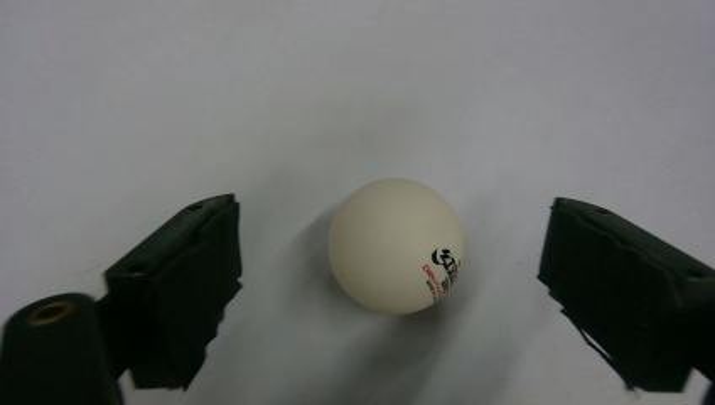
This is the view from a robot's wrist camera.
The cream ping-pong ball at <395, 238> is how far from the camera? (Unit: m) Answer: 0.094
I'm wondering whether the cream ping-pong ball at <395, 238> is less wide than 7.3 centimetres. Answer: Yes.
